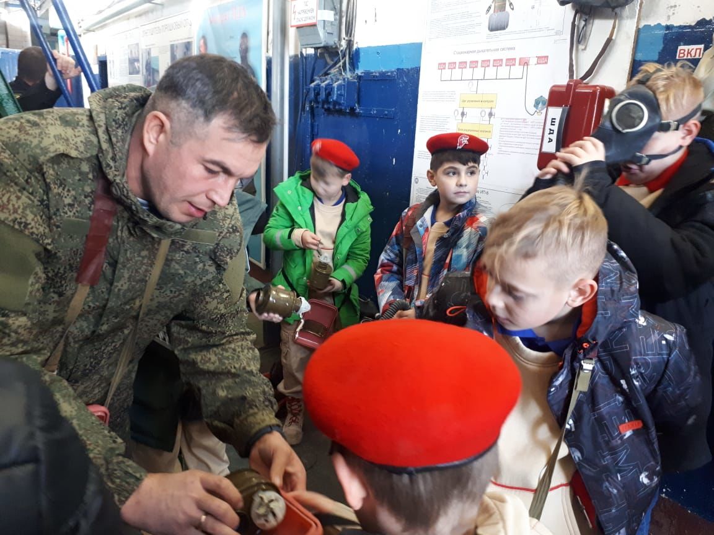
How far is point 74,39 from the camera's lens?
2.76 metres

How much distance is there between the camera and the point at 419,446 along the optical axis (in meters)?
0.64

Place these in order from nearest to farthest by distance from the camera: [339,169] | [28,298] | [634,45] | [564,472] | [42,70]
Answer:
[28,298]
[564,472]
[634,45]
[339,169]
[42,70]

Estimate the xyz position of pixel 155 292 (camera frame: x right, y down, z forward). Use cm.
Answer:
(-58, 7, 142)

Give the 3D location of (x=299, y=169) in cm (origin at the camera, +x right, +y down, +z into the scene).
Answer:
(-48, -82, 416)

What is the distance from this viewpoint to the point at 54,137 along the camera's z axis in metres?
1.16

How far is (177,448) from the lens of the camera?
1.77 meters

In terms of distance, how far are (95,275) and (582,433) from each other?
130 cm

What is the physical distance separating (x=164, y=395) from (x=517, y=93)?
205cm

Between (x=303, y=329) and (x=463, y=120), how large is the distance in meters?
1.45

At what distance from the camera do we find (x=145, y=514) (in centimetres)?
103

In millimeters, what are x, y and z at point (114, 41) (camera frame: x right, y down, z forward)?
(-3574, -3328, 7297)

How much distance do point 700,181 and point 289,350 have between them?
215 cm

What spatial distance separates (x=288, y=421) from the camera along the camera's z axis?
290 cm

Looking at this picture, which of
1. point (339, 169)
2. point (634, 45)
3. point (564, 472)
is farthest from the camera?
point (339, 169)

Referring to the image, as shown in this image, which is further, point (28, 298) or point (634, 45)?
point (634, 45)

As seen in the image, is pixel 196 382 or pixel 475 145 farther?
pixel 475 145

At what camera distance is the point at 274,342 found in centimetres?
378

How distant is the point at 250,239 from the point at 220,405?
3.43 meters

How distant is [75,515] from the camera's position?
58cm

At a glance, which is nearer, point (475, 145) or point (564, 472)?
point (564, 472)

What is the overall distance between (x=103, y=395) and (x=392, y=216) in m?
2.22

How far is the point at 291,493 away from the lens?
3.31 ft
